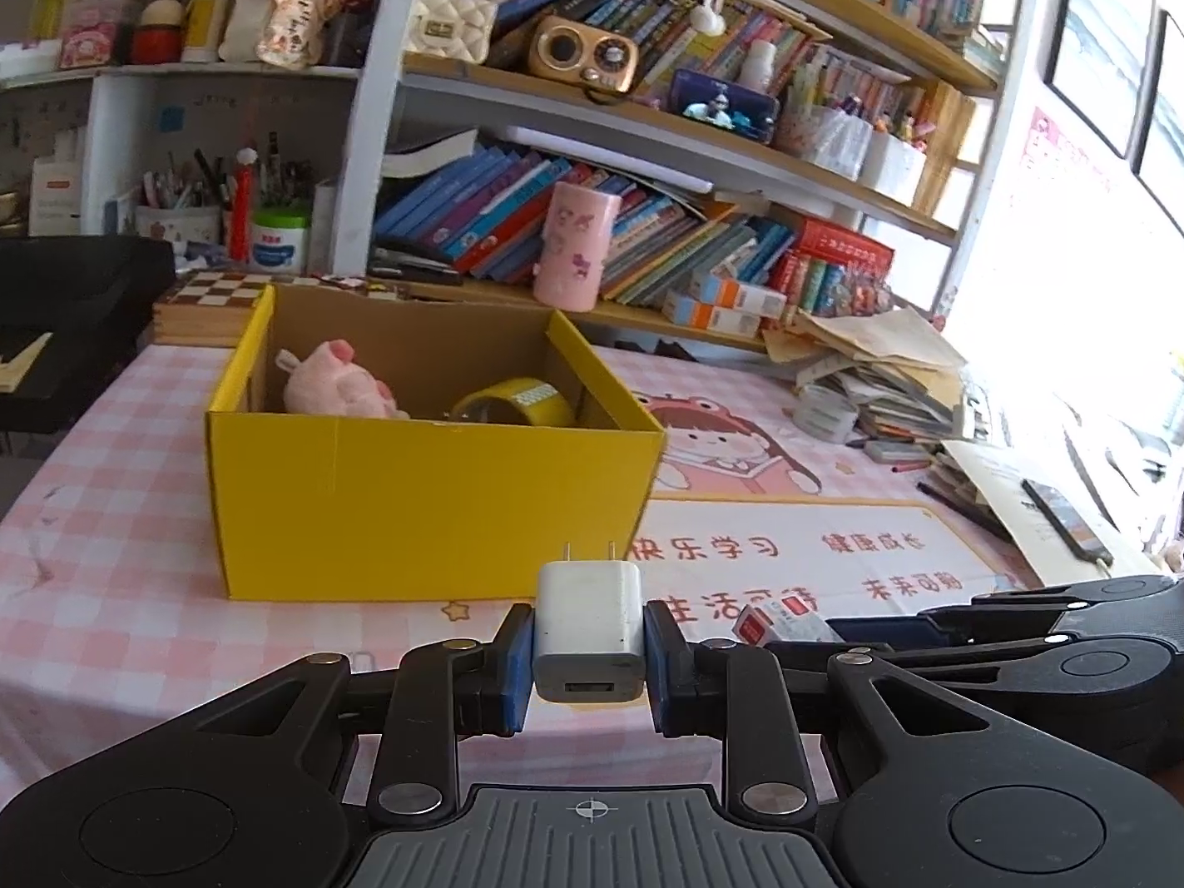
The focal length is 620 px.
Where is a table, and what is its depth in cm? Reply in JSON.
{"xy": [95, 558], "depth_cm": 27.4}
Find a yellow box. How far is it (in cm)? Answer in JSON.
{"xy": [435, 509], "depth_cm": 30.3}
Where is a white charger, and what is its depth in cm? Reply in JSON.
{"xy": [590, 624], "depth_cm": 12.3}
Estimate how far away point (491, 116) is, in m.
0.82
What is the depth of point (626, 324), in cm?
83.6
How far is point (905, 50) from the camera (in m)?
0.75
